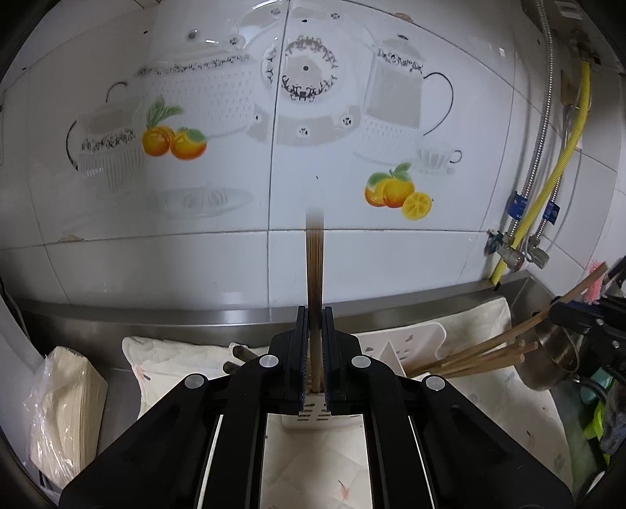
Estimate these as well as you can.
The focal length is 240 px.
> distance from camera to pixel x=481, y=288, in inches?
around 15.1 in
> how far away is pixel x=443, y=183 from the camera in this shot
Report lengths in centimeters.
around 26.3 cm
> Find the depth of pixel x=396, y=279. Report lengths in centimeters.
around 33.2 cm
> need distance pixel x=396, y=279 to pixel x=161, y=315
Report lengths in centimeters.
around 32.5 cm
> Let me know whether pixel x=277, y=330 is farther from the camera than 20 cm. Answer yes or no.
yes
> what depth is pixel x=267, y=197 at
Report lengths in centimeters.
around 22.6 cm
